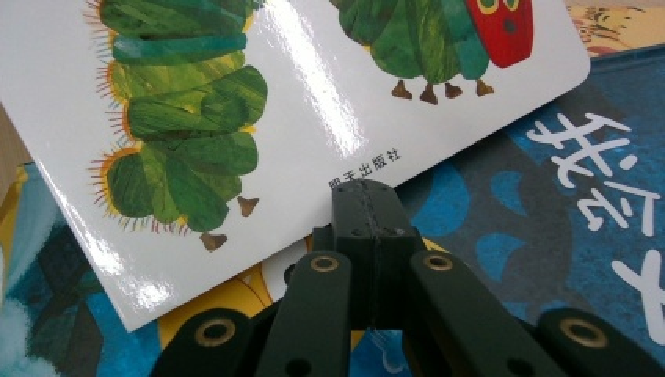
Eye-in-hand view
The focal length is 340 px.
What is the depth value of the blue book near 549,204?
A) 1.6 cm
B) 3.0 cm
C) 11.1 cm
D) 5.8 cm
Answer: C
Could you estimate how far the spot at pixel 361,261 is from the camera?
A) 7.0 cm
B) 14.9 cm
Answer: A
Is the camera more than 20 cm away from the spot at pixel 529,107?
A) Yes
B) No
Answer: B
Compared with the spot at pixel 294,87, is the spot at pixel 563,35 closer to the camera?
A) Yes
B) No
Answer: B
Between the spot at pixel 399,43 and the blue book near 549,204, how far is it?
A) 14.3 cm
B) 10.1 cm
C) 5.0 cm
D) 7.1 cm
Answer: D
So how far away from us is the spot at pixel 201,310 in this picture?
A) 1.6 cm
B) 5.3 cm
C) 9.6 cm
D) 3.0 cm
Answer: C
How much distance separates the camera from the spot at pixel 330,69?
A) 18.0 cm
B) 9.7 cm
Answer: B
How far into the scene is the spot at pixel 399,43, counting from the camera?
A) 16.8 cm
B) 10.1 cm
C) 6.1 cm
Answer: B
